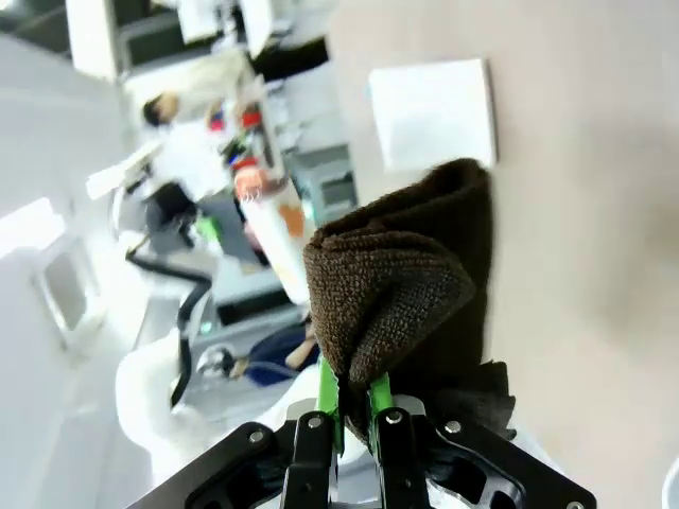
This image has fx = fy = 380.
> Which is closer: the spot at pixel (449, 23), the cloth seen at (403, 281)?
The cloth seen at (403, 281) is the nearer one.
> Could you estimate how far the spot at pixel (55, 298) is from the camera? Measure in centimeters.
The spot at pixel (55, 298) sits about 218.5 cm away.
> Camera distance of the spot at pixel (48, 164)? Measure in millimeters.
That's 2487 mm.
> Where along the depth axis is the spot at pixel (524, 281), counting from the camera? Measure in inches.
It's about 14.6 in away.
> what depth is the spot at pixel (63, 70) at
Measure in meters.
I'd say 3.006 m.
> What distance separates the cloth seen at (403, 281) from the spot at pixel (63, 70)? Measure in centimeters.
~465.0 cm
